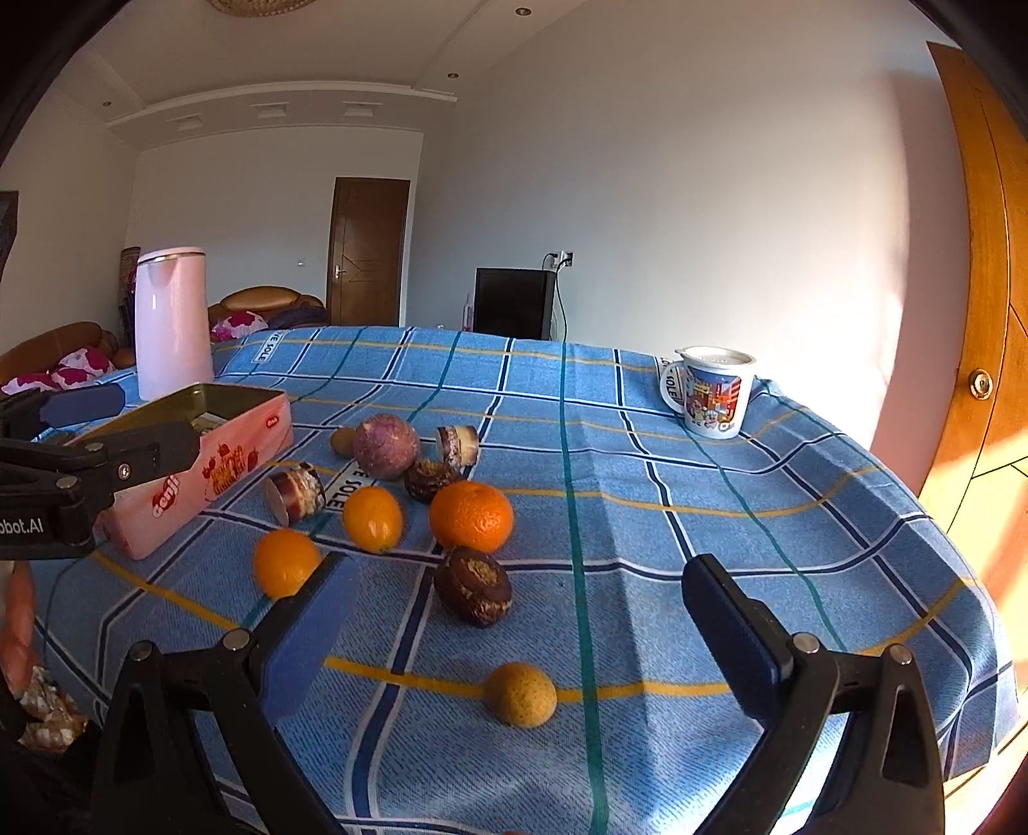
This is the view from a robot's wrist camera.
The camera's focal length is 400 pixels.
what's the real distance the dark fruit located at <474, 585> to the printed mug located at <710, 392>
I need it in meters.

roughly 0.367 meters

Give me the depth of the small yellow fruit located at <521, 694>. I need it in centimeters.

roughly 11.6 centimeters

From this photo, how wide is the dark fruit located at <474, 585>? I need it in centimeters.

roughly 3.6 centimeters

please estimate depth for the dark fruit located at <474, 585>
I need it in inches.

roughly 6.3 inches

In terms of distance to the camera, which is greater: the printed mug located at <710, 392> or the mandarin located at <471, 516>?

the printed mug

